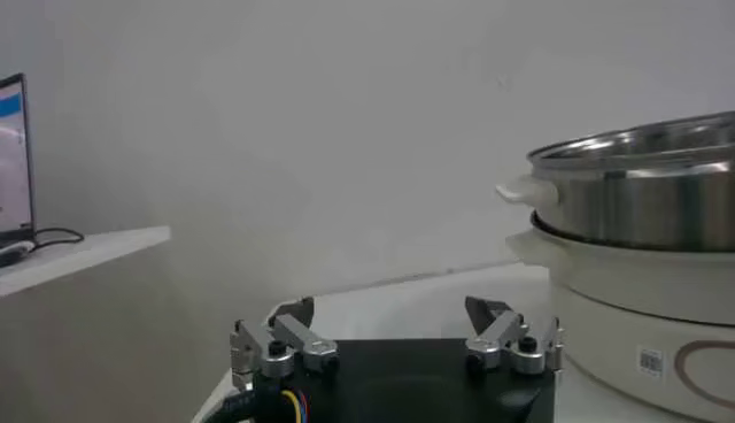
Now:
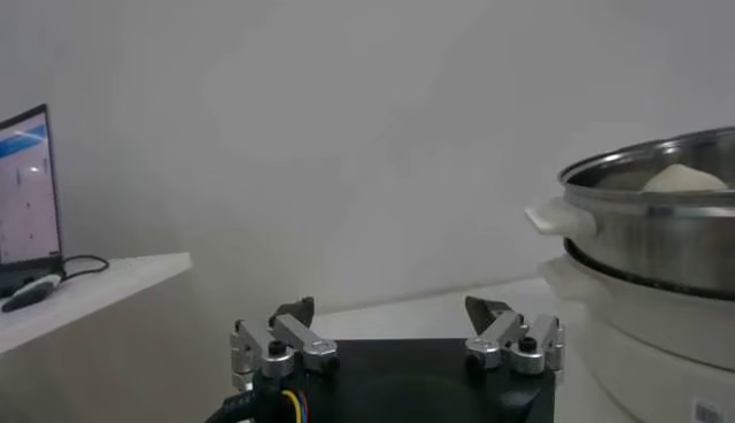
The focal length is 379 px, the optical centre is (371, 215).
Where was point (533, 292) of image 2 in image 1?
[503, 278]
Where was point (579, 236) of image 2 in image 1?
[543, 204]
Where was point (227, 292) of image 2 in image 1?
[203, 276]
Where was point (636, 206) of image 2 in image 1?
[594, 172]
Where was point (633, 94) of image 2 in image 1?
[598, 94]
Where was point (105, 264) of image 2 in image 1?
[79, 237]
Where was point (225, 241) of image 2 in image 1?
[203, 225]
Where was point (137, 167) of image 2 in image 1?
[115, 146]
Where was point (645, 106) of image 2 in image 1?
[609, 105]
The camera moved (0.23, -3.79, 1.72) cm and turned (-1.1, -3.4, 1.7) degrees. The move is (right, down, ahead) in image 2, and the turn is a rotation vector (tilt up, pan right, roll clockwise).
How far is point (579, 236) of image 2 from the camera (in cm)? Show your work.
In image 1: (543, 204)
Lens distortion: small
With the camera's turn undone = (543, 204) rotated by (1.1, 3.4, -1.7) degrees = (571, 191)
Parallax in y = 191 − 236 = -45 px
Pixels from centre = 191 − 215 = -24 px
Depth = (focal length × move down − pixels from centre × move ahead) ÷ parallax = (379 × (-3.79) − (-24) × 1.72) ÷ (-45) = (-1436.41 − (-41.28)) ÷ (-45) = -1395.13 ÷ (-45) = 31.0 cm
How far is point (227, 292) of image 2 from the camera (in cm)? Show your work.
In image 1: (203, 276)
Lens distortion: small
With the camera's turn undone = (203, 276) rotated by (1.1, 3.4, -1.7) degrees = (231, 272)
Parallax in y = 272 − 292 = -20 px
Pixels from centre = 272 − 215 = 57 px
Depth = (focal length × move down − pixels from centre × move ahead) ÷ parallax = (379 × (-3.79) − 57 × 1.72) ÷ (-20) = (-1436.41 − 98.04) ÷ (-20) = -1534.45 ÷ (-20) = 76.7 cm
